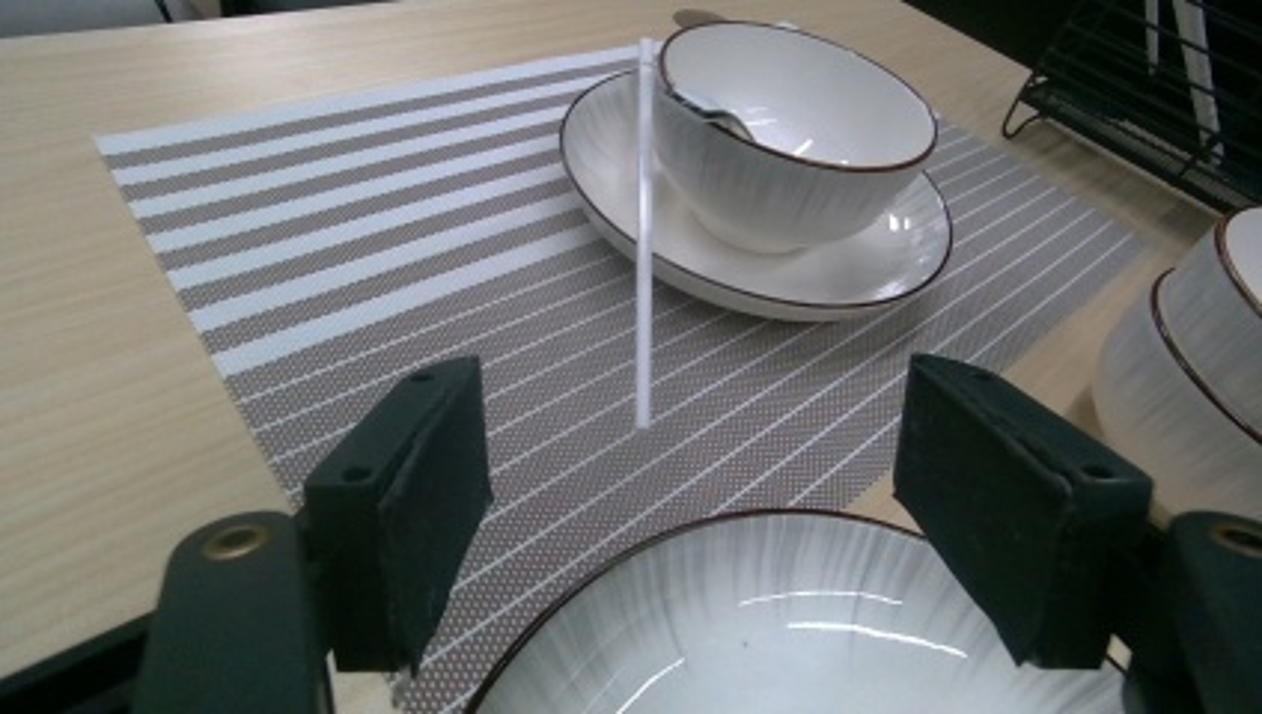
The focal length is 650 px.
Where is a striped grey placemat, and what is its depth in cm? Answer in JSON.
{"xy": [373, 242], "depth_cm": 25.9}
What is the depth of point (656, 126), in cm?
25.4
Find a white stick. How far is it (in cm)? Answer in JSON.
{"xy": [647, 287], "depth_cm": 21.9}
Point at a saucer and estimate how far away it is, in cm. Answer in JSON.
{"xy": [822, 284], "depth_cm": 28.0}
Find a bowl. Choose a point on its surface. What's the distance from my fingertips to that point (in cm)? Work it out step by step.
Where the fingertips would meet: at (690, 394), depth ≈ 11.2 cm
Bowl: at (787, 191), depth ≈ 22.7 cm
Forward = object depth − fingertip depth = 22.7 − 11.2 = 11.5 cm
Right of the fingertips ≈ 4.5 cm
Down from the fingertips ≈ -6.5 cm
Total distance = √(forward² + right² + down²) = √(11.5² + 4.5² + (-6.5)²) = 14.0 cm
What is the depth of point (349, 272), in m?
0.246
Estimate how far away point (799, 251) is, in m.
0.293
